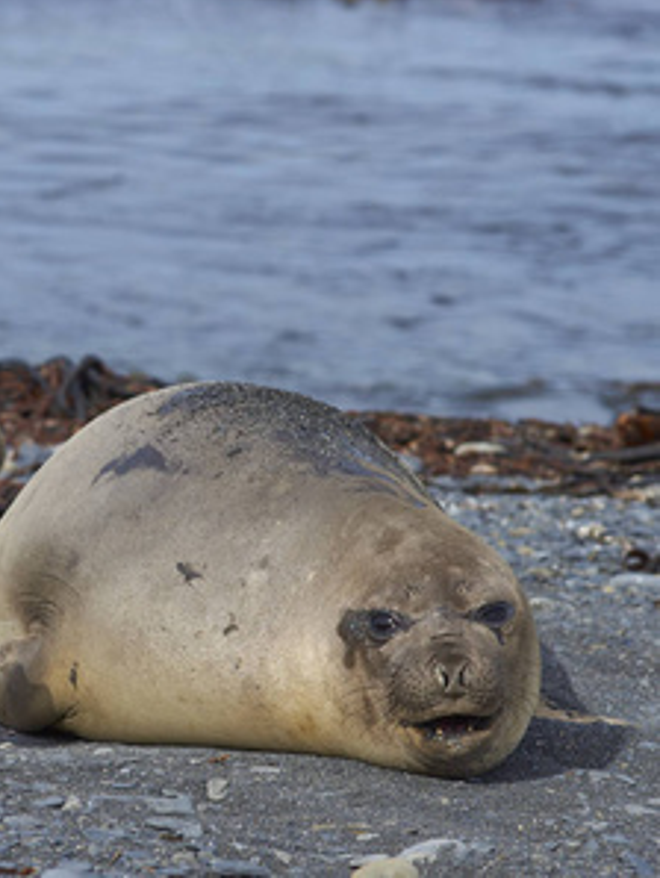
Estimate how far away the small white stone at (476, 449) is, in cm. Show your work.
Endpoints: (454, 449), (505, 448)
Physical span: about 21.2 cm
Apparent span = sqrt((505 - 454)^2 + (449 - 448)^2) = 51 px
Focal length: about 3770 px
Distance from the camera = focal length * physical span / apparent span = 3770 * 21.2 / 51 = 1567.1 cm
